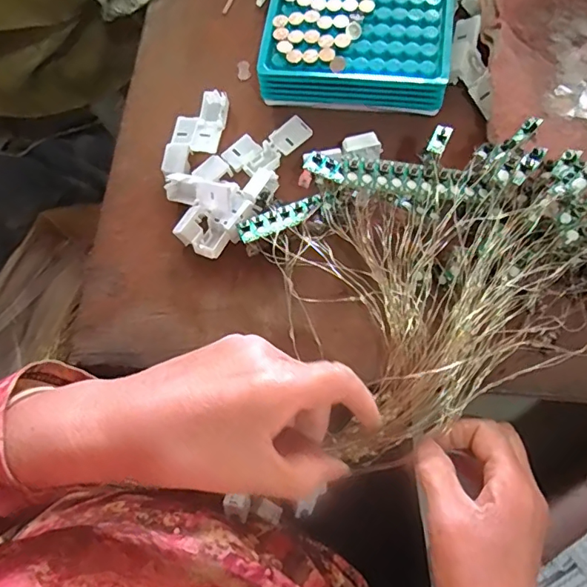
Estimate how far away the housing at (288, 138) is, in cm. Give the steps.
Opposite edges: (274, 148), (306, 123)
Real span: about 3.0 cm
Span in pixels = sqrt((306 - 274)^2 + (148 - 123)^2) = 41 px
Focal length: about 490 px
Distance = focal length * real span / span in pixels = 490 * 3.0 / 41 = 35.9 cm
